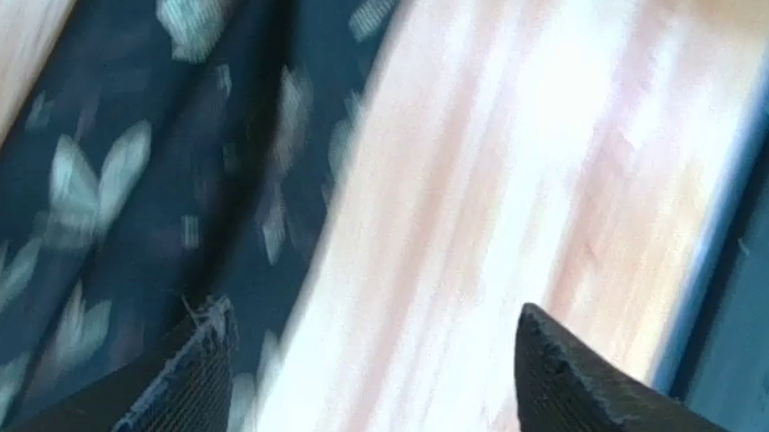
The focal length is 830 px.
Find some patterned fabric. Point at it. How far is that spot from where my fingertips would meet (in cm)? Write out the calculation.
Where the fingertips would meet: pixel (373, 325), depth ≈ 14.9 cm
Patterned fabric: pixel (148, 209), depth ≈ 17.5 cm
Forward = object depth − fingertip depth = 17.5 − 14.9 = 2.6 cm
Right of the fingertips ≈ -4.8 cm
Down from the fingertips ≈ -2.1 cm
Straight-line distance = √(forward² + right² + down²) = √(2.6² + (-4.8)² + (-2.1)²) = 5.8 cm
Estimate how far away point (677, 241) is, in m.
0.284
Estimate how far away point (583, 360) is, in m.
0.115
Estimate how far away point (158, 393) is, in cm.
9.9
